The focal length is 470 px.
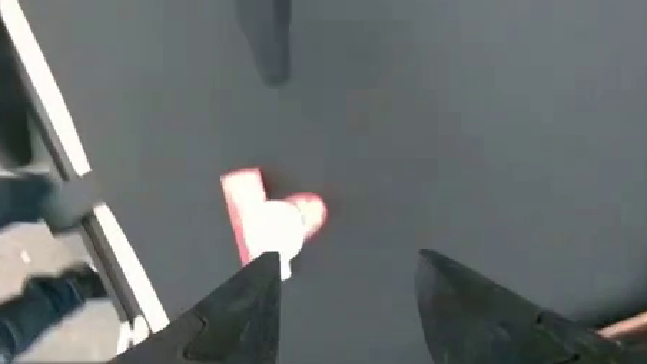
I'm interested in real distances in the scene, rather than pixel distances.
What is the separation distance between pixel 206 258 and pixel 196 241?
1.3 cm

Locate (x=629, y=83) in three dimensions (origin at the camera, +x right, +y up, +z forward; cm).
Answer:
(14.5, 4.7, 22.6)

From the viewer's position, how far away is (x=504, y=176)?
244mm

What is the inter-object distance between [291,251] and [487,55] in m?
0.14

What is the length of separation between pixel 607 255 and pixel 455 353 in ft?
0.63

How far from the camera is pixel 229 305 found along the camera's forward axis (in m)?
0.07

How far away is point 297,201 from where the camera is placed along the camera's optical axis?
25.9 centimetres

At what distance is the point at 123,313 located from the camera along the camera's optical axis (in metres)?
0.30

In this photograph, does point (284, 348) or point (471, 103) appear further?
point (284, 348)

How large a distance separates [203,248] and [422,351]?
5.71 inches

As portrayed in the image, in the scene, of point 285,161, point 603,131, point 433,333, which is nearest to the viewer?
point 433,333

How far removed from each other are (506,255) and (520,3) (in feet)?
0.42

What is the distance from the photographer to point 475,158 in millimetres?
246

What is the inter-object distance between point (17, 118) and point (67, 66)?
0.642 feet

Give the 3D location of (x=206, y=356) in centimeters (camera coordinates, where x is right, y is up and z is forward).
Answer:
(-1.5, -2.2, 5.8)

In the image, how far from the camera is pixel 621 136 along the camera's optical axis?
0.23 meters

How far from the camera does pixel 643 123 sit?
0.23 m

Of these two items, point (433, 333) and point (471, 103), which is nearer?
point (433, 333)

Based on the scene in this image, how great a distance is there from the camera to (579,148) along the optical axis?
23.4cm

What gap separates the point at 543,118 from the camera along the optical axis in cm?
23.6

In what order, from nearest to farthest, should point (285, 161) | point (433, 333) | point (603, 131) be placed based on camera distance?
point (433, 333) → point (603, 131) → point (285, 161)

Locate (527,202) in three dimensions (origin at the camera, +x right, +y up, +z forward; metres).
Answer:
(0.105, -0.011, 0.242)
